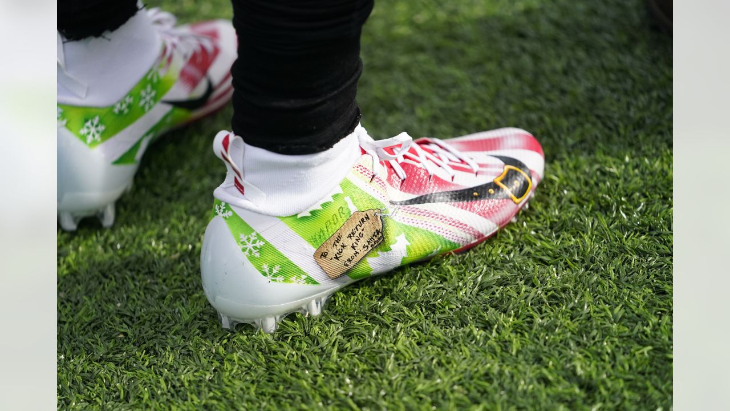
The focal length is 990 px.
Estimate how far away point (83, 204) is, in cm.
91.8
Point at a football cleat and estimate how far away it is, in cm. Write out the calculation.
Pixel: (361, 219)
Endpoints: (203, 272), (542, 158)
Size in pixels = √((542 − 203)² + (272 − 158)²) = 358 px
Real size ≈ 28.5 cm
Depth = focal length × real size ÷ size in pixels = 990 × 28.5 ÷ 358 = 78.8 cm
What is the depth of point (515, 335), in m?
0.756
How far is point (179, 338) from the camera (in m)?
0.795
